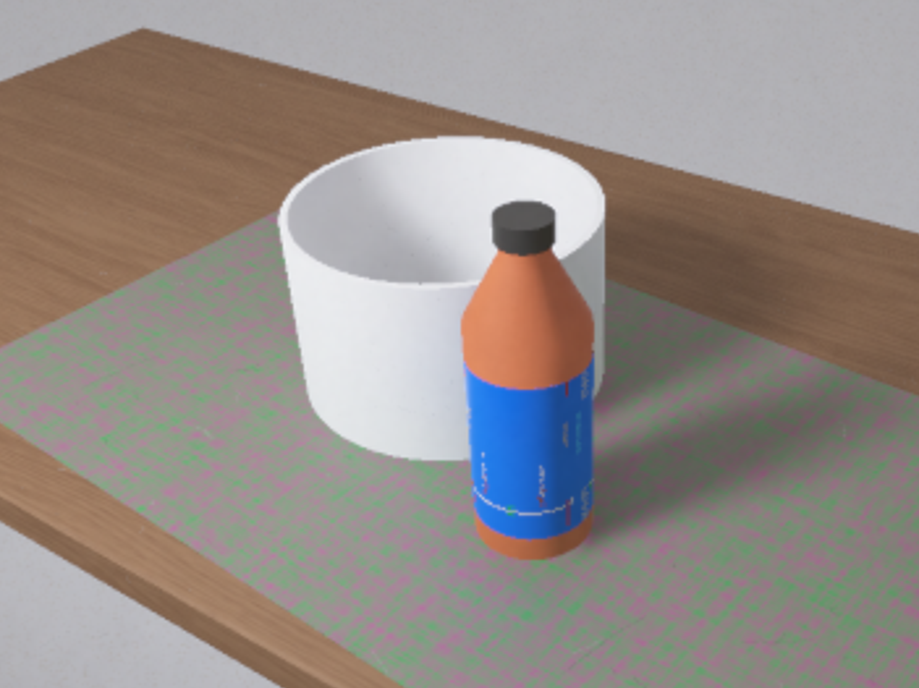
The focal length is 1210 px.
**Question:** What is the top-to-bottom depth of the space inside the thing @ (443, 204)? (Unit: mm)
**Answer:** 111

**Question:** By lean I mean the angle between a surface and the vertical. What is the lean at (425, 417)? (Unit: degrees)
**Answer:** 0

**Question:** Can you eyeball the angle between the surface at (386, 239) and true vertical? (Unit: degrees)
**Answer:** 0

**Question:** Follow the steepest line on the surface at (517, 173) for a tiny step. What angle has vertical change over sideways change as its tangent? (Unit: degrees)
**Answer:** 90

